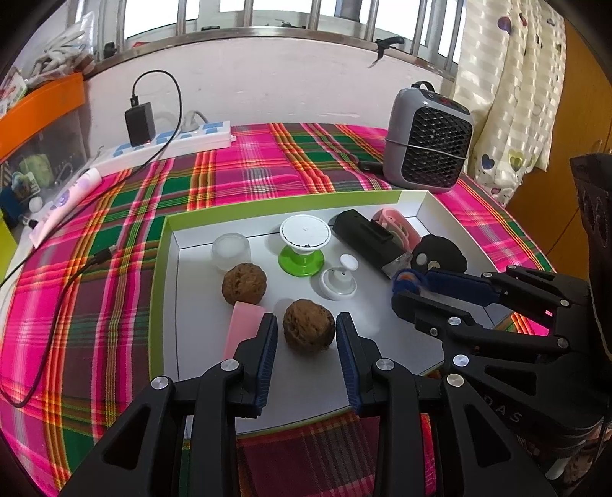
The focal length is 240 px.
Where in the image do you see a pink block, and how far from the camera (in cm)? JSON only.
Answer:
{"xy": [243, 325], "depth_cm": 11.5}

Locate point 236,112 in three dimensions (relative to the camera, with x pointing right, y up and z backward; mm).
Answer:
(-148, 315, -416)

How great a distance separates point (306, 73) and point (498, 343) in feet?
1.788

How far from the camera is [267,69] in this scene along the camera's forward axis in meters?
0.363

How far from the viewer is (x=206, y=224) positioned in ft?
0.539

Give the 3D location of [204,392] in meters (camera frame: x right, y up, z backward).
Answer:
(-0.032, -0.042, -0.062)

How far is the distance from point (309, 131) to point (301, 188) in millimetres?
220

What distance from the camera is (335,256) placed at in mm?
182

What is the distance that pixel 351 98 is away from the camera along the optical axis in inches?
17.78

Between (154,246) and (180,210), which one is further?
(180,210)

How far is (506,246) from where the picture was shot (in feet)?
0.756

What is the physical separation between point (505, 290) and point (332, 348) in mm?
118

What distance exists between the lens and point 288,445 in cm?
9.4

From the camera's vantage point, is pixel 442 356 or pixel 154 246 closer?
pixel 442 356

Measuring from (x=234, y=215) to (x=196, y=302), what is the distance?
68 mm

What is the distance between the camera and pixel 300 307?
0.363ft

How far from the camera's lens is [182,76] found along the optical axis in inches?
12.48

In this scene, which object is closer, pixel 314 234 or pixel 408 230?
pixel 314 234
